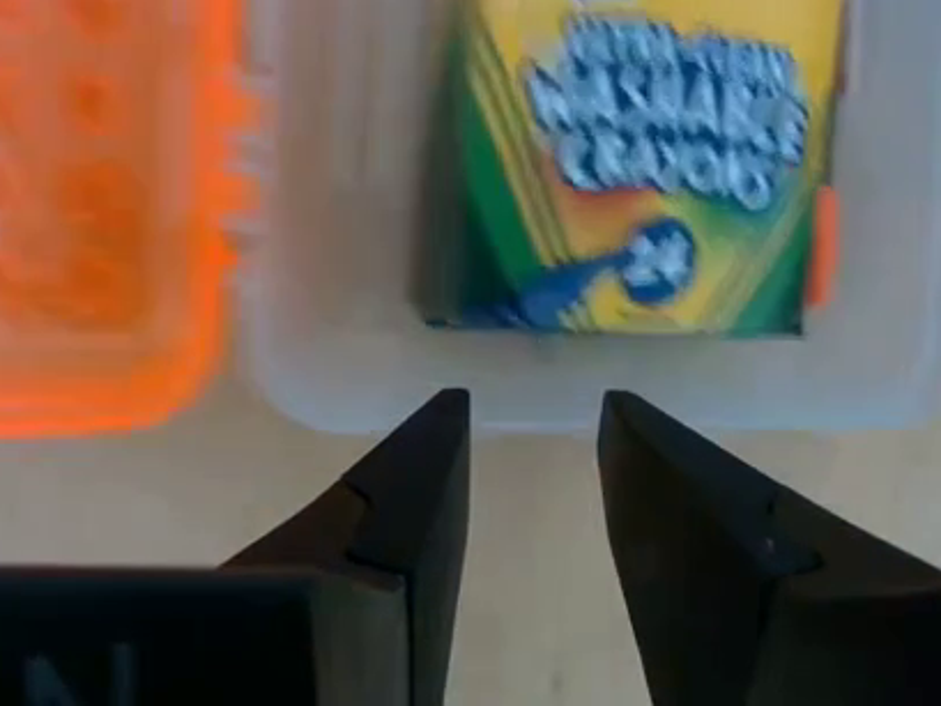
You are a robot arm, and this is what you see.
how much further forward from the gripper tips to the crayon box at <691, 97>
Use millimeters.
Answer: 34
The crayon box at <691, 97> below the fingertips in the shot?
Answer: no
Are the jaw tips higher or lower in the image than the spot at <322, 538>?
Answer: higher
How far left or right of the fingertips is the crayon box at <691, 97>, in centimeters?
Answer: right 2.7
